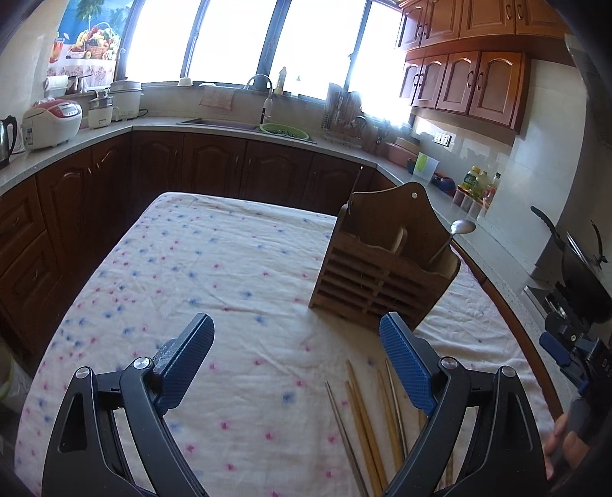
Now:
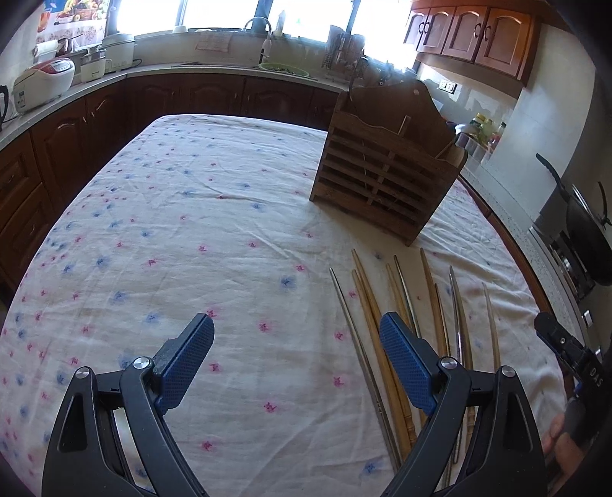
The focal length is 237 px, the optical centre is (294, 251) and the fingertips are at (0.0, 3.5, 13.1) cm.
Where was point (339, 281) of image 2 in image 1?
[333, 393]
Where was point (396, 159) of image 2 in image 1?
[391, 276]
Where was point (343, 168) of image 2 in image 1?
[340, 283]
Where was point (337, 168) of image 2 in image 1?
[334, 283]
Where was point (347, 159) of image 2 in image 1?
[345, 276]
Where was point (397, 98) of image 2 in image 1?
[395, 206]
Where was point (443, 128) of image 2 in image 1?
[439, 231]
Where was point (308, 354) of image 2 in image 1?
[305, 456]
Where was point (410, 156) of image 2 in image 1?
[404, 273]
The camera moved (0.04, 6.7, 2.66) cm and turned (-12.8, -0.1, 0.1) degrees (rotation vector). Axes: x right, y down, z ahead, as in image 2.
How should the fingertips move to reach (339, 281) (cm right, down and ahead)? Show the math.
Match in image 1: (333, 393)
Lens distortion: too large to triangulate
Depth ≈ 20.5 cm
Right of the camera = (x - centre x) * depth / focal length = (339 - 294) * 20.5 / 237 = 3.9 cm
Down from the camera = (y - centre y) * depth / focal length = (281 - 251) * 20.5 / 237 = 2.6 cm
From the fingertips = (right, down, depth) - fingertips = (3.9, 2.6, 20.5) - (0.0, 3.5, 13.1) = (3.9, -0.9, 7.4) cm
Between the fingers? no
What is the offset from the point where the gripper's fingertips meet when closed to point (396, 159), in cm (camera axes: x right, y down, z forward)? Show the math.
Match in image 1: (391, 276)
Lens distortion: too large to triangulate
Depth ≈ 21.4 cm
Right of the camera ≈ 10.5 cm
Down from the camera ≈ -9.4 cm
From the fingertips = (right, down, depth) - fingertips = (10.5, -9.4, 21.4) - (0.0, 3.5, 13.1) = (10.5, -12.9, 8.3) cm
Between the fingers? no
